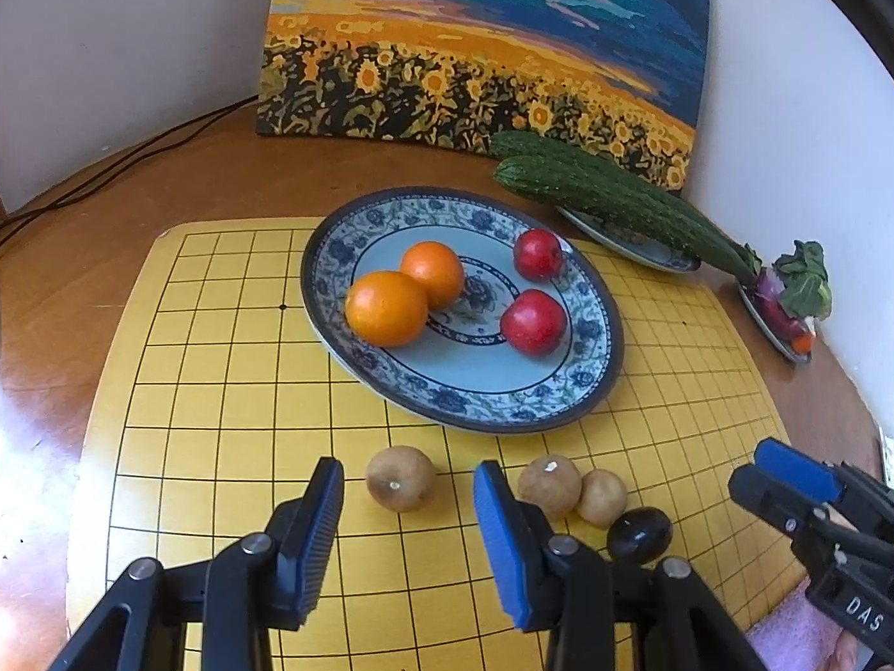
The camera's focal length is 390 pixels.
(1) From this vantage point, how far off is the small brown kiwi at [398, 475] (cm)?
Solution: 12.6 cm.
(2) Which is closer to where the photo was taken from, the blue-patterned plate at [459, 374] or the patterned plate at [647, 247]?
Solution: The blue-patterned plate.
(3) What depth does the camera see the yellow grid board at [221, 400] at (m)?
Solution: 0.153 m.
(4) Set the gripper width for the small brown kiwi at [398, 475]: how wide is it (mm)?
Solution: 23 mm.
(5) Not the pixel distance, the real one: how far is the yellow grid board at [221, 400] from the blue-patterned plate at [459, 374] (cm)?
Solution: 10.5 cm.
